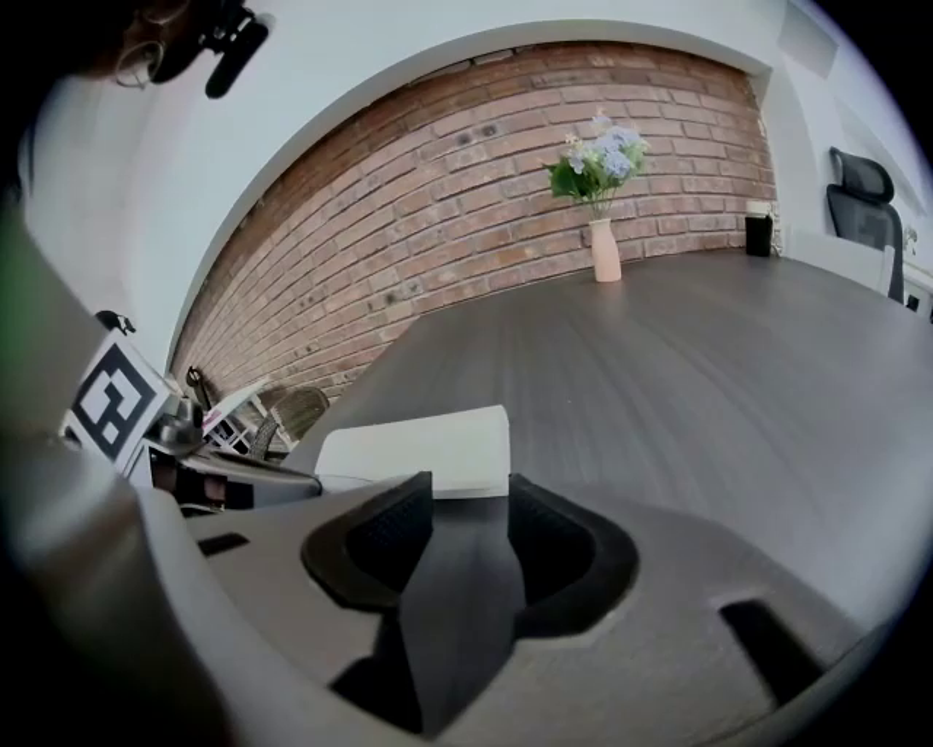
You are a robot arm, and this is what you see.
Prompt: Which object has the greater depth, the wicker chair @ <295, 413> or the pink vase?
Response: wicker chair

